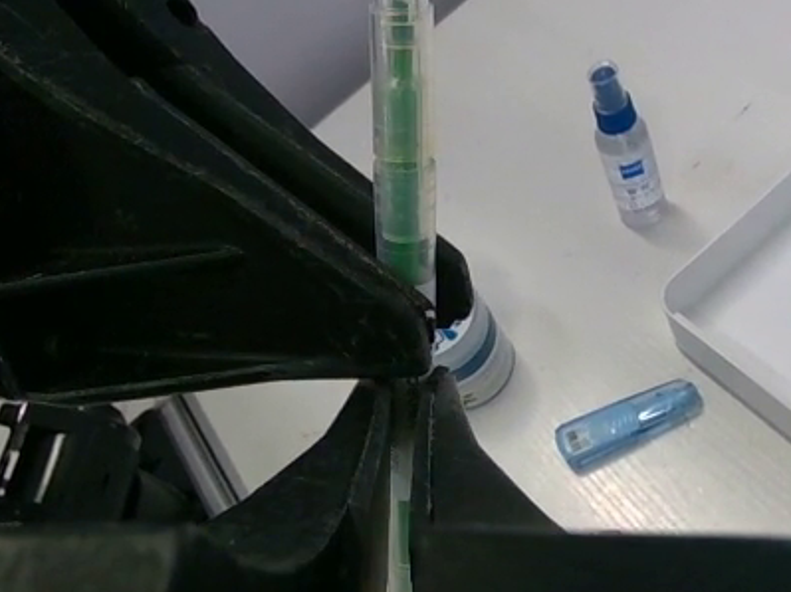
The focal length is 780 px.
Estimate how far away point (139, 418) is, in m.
0.588
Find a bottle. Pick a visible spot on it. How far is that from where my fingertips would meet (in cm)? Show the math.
Where the fingertips would meet: pixel (408, 391), depth ≈ 14.9 cm
Bottle: pixel (623, 137), depth ≈ 45.2 cm
Ahead = object depth − fingertip depth = 45.2 − 14.9 = 30.3 cm
Right of the fingertips ≈ 11.3 cm
Down from the fingertips ≈ -10.9 cm
Distance = √(ahead² + right² + down²) = √(30.3² + 11.3² + (-10.9)²) = 34.1 cm
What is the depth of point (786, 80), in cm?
53.6
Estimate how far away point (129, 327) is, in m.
0.147
